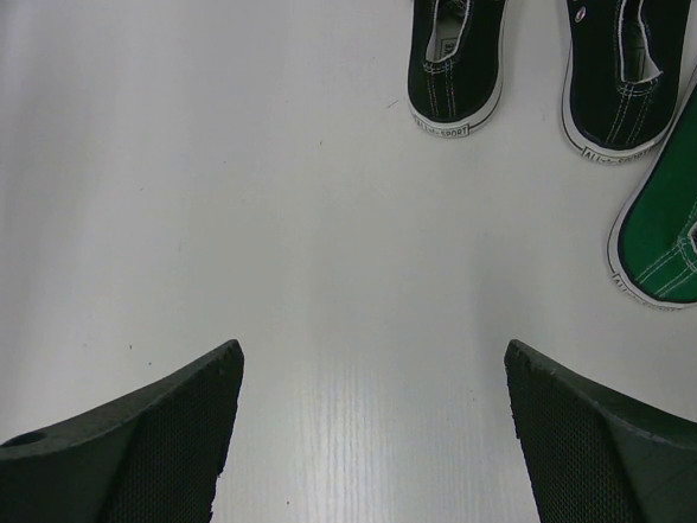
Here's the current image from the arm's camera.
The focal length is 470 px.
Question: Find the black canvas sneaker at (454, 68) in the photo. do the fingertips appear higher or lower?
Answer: The fingertips are lower in the photo.

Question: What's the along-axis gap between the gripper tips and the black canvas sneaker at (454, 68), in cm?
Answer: Still 18.7 cm.

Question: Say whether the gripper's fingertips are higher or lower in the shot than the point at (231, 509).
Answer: In the shot, the gripper's fingertips appear higher than the point at (231, 509).

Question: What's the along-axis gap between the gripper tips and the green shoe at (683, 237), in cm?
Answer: Still 7.0 cm.

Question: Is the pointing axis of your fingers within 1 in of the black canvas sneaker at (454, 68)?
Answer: no

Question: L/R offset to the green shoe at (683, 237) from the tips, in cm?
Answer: From here, 14.1 cm right.

